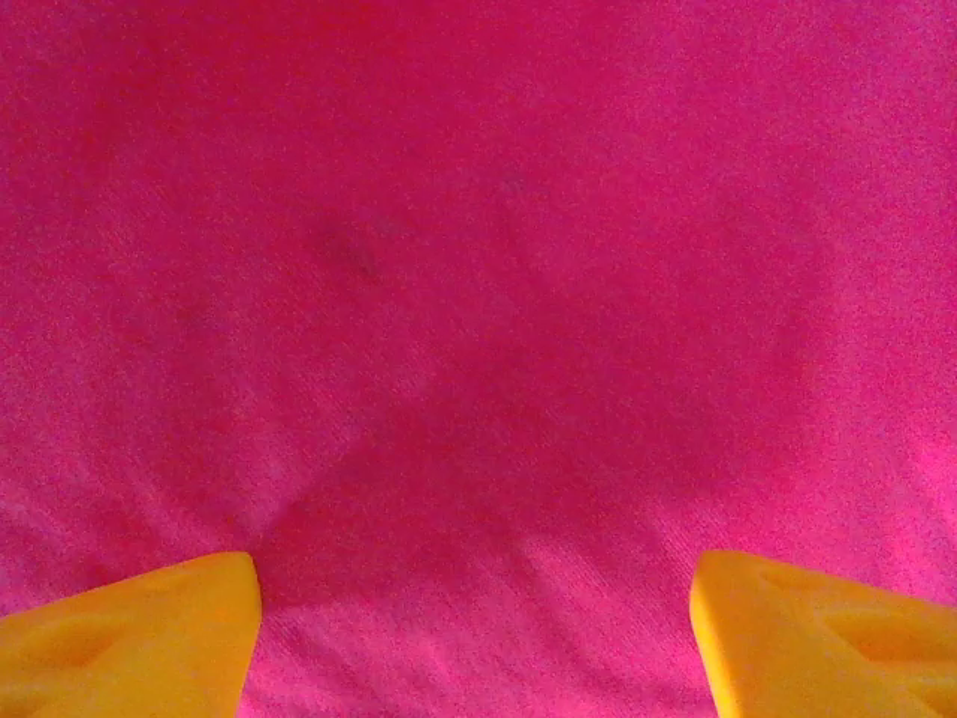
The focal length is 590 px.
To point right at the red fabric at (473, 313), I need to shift 0.00 m to the left and 0.04 m up.
